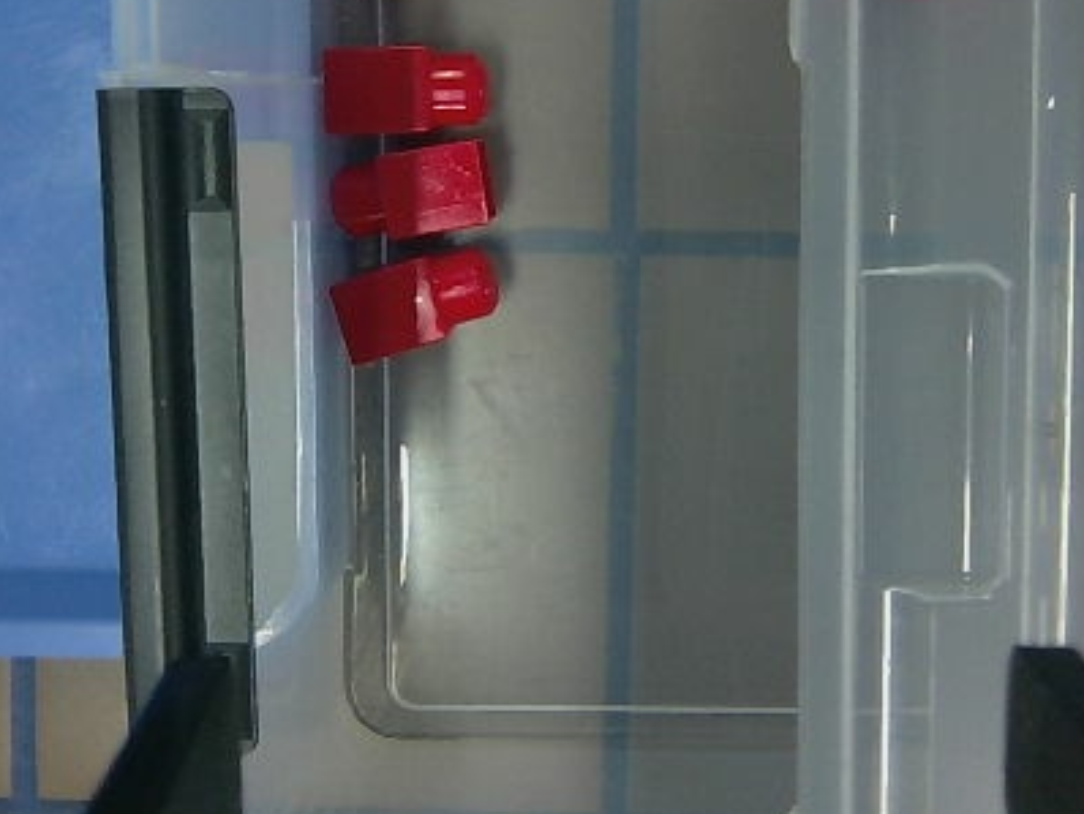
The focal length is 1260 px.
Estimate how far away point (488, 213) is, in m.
0.46
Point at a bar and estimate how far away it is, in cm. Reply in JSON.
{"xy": [407, 83], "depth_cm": 44.2}
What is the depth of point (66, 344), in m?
0.49
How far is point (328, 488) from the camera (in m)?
0.47
